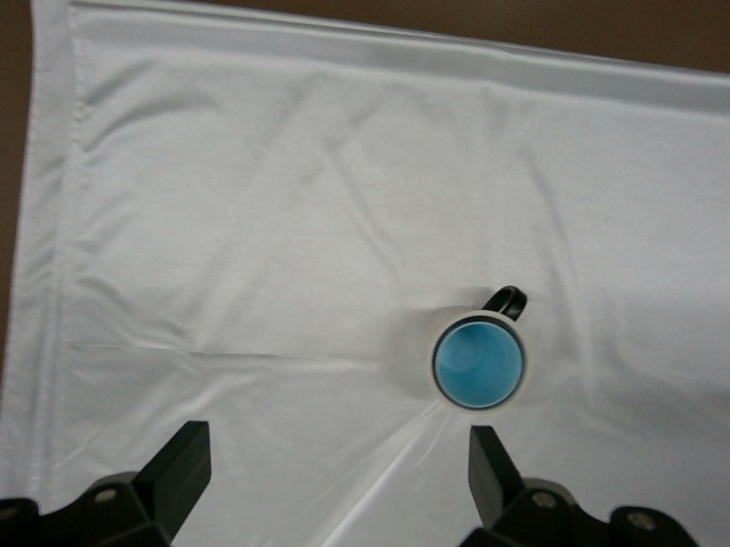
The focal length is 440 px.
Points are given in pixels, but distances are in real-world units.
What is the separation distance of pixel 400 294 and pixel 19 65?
0.469 m

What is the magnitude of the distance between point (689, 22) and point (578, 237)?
25.2 centimetres

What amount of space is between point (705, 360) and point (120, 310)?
25.02 inches

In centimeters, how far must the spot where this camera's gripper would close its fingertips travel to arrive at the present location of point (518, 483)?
7.0

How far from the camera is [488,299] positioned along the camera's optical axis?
1.557 feet

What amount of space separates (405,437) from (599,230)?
0.305 meters

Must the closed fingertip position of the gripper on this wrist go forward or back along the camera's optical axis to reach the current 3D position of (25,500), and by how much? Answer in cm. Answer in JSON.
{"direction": "back", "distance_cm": 6.2}

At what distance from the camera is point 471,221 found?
0.471 m

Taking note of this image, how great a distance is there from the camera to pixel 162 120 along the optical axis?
0.465 meters

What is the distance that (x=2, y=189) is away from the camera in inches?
18.42

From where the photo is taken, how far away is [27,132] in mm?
466

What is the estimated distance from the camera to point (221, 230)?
0.469m

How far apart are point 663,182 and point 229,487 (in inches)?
22.55

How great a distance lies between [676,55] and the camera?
463 mm

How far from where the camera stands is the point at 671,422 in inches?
18.87

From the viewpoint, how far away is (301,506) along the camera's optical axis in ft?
1.577

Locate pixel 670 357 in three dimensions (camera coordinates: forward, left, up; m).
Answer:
(0.477, -0.328, -0.086)

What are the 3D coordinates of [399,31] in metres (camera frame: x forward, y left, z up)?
(0.464, -0.033, 0.261)

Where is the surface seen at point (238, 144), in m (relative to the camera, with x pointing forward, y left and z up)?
(0.466, 0.137, 0.142)

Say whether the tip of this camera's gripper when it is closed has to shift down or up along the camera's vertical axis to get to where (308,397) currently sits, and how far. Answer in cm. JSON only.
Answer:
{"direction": "down", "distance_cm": 6.6}

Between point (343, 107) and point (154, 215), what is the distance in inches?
9.12

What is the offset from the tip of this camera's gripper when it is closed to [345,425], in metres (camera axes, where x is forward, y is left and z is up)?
(0.313, 0.015, -0.097)
